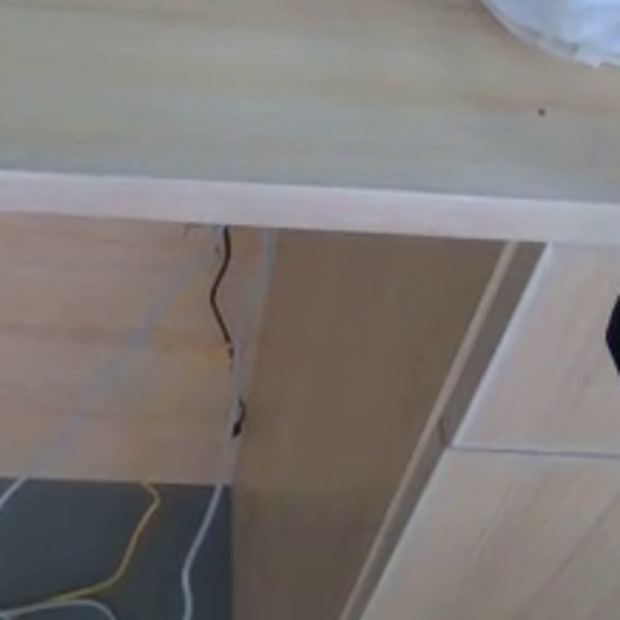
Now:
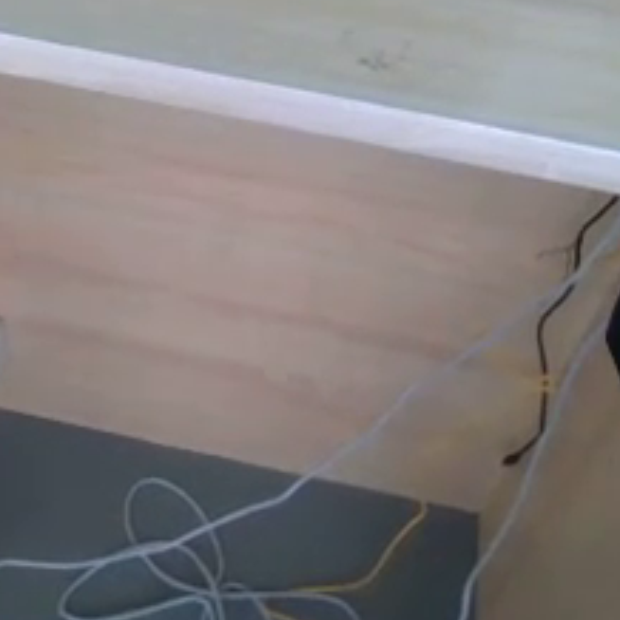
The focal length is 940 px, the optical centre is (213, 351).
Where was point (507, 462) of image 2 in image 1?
[235, 433]
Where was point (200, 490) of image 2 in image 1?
out of view
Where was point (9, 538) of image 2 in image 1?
out of view
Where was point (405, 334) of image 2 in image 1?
[92, 326]
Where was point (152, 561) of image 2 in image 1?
out of view
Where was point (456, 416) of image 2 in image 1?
[170, 399]
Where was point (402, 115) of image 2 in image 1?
out of view
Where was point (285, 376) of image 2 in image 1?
out of view
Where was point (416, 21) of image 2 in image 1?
out of view
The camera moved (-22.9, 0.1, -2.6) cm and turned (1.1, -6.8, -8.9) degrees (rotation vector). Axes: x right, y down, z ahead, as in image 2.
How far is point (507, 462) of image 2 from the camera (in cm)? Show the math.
In image 1: (235, 433)
Lens distortion: small
Corrected for the turn = (235, 433) rotated by (-1.1, 6.8, 8.9) degrees = (333, 463)
Disparity in x = 333 - 507 = -174 px
Pixels from centre = 333 - 213 = 120 px
Depth = (focal length * move right - pixels from centre * move ahead) / disparity = (940 * (-22.9) - 120 * (-2.6)) / (-174) = (-21526 - (-312)) / (-174) = -21214 / (-174) = 121.9 cm
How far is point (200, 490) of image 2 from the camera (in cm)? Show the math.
In image 1: out of view, so can't triangulate
Estimated depth ≈ 130.9 cm
